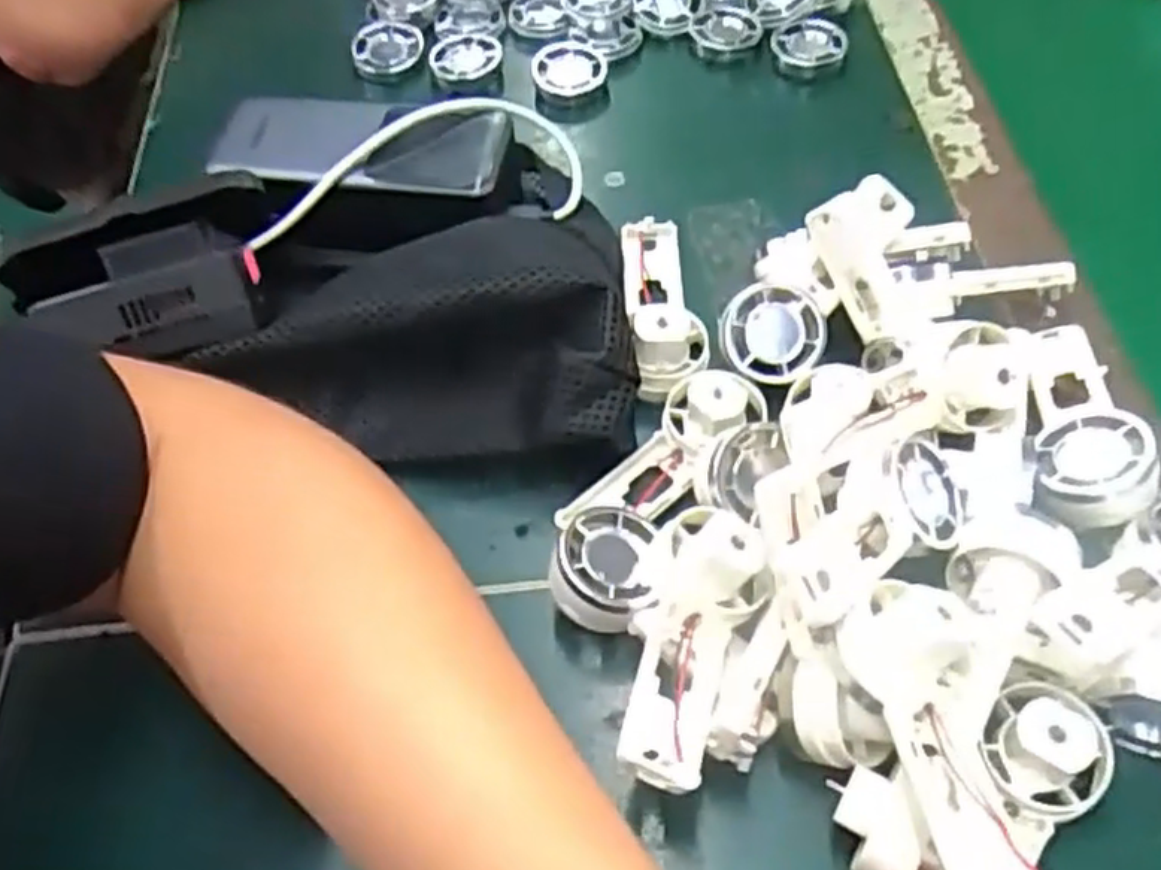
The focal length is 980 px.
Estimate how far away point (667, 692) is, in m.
0.29
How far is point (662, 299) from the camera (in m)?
0.41
